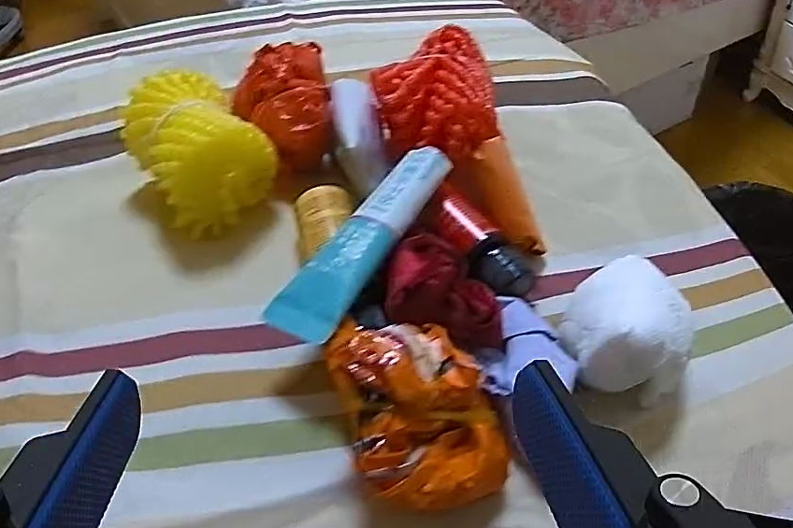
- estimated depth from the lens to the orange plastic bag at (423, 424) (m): 0.143
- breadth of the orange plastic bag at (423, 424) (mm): 37
